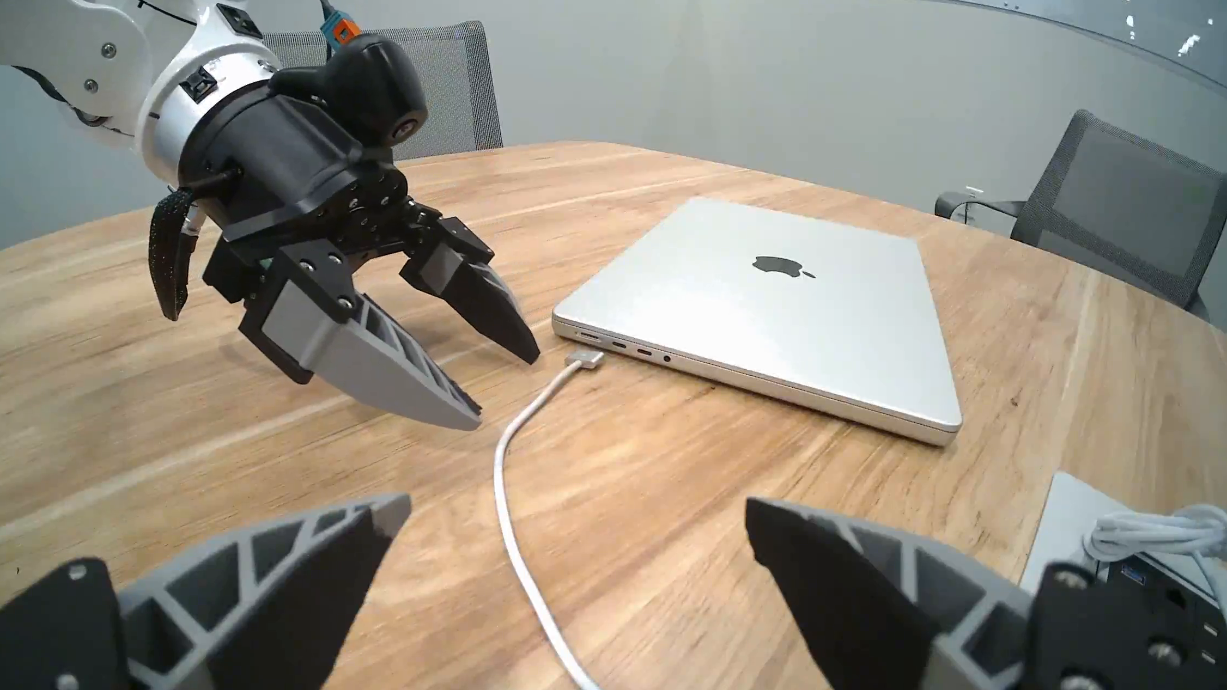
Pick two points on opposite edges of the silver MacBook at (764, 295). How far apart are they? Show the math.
True size ≈ 21.8 cm
Endpoints: (620, 254), (945, 348)
Size in pixels = sqrt((945 - 620)^2 + (348 - 254)^2) = 338 px
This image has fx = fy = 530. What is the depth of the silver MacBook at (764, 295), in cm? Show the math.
Distance = focal length * true size / size in pixels = 530 * 21.8 / 338 = 34.2 cm
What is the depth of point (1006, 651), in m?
0.055
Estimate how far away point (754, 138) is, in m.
2.477
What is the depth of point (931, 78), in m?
1.848
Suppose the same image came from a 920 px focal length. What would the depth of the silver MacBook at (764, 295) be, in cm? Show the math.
Distance = focal length * true size / size in pixels = 920 * 21.8 / 338 = 59.3 cm
